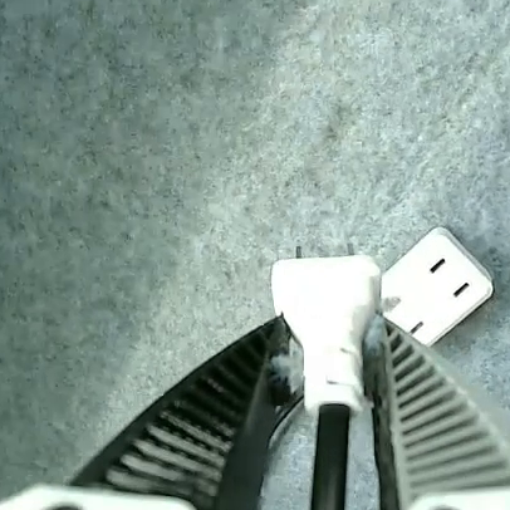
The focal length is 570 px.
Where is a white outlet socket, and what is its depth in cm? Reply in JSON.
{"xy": [440, 283], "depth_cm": 20.0}
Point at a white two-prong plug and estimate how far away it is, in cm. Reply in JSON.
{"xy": [327, 310], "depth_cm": 12.4}
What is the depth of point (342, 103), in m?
0.20
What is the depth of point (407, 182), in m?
0.21
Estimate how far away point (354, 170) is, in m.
0.21
